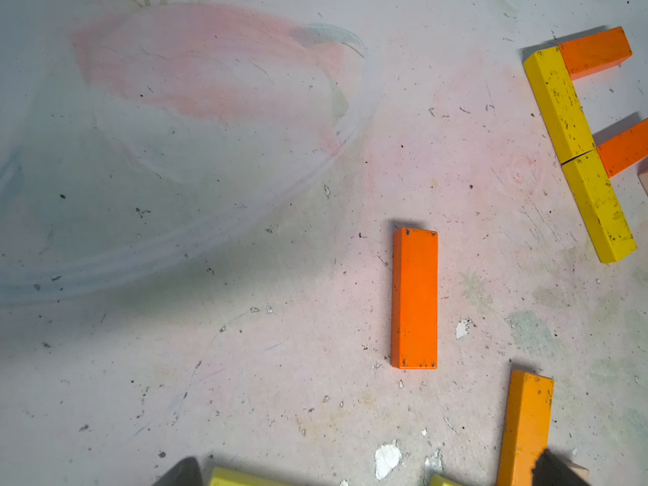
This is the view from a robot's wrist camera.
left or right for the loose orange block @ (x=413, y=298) Right.
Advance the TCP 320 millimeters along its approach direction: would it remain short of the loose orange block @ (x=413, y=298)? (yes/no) No.
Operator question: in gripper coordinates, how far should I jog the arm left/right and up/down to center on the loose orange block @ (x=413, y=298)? 30 millimeters right; 32 millimeters down.
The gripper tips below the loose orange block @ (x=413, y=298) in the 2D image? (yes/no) Yes.
